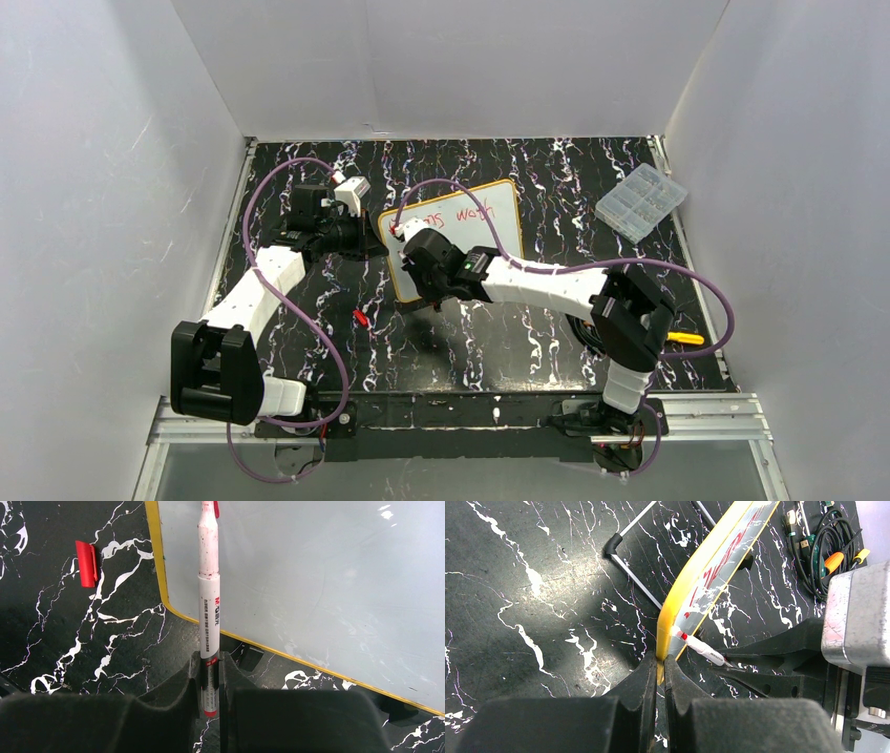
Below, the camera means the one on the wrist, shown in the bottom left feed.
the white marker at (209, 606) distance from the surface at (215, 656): 30 mm
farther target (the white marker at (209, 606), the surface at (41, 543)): the surface at (41, 543)
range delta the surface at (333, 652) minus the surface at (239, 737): 128 mm
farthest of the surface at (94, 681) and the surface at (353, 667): the surface at (94, 681)
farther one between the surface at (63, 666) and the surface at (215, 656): the surface at (63, 666)
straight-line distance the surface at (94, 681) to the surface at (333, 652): 233 mm
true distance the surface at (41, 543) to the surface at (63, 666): 123 mm
